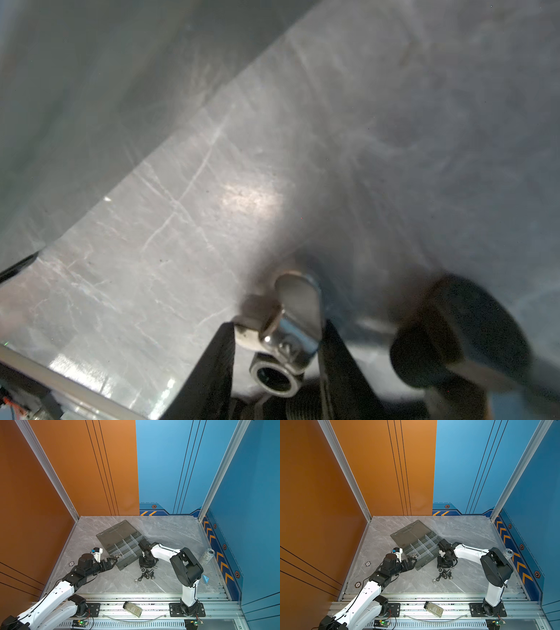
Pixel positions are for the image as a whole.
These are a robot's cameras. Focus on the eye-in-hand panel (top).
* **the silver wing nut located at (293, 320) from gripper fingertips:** 1.6cm
